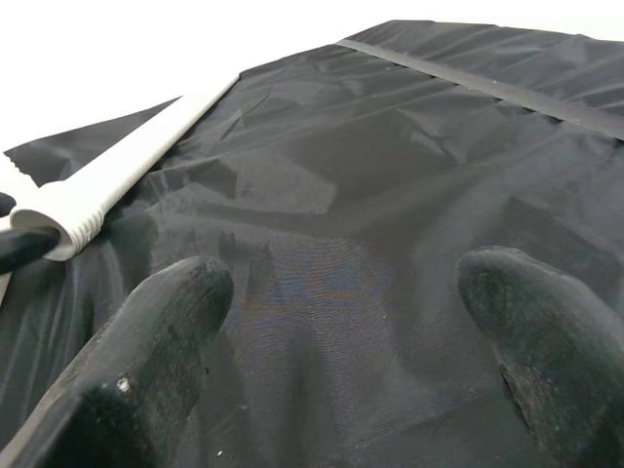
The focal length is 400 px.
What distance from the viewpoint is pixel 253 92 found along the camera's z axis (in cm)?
49.2

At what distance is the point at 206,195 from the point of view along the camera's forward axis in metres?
0.28

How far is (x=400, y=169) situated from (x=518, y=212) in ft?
0.25

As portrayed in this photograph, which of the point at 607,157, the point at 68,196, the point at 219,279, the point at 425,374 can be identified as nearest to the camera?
the point at 219,279

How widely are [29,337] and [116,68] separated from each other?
1.431 ft

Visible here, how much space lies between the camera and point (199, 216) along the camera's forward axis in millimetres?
257

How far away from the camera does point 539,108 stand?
25.6 cm

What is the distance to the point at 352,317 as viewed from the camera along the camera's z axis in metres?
0.16

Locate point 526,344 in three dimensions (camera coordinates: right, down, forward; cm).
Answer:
(4.1, 2.2, 7.5)

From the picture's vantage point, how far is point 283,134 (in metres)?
0.34

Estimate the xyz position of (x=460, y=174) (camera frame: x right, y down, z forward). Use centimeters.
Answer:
(8.2, -3.0, 21.7)

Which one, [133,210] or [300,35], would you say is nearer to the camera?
[133,210]

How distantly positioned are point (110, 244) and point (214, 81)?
1.199ft

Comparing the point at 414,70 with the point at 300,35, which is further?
the point at 300,35

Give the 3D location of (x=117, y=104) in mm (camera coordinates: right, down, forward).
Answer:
(-270, -171, 547)

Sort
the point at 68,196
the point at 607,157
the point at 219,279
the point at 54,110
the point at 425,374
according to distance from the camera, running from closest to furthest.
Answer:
the point at 219,279
the point at 425,374
the point at 607,157
the point at 68,196
the point at 54,110

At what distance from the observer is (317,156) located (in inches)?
11.11

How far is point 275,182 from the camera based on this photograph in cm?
26.8

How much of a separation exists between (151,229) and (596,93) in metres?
0.30

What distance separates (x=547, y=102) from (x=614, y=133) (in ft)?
0.19

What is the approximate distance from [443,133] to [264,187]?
12.4 centimetres

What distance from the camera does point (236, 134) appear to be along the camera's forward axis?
0.38 meters

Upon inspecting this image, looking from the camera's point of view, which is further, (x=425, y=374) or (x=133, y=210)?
(x=133, y=210)
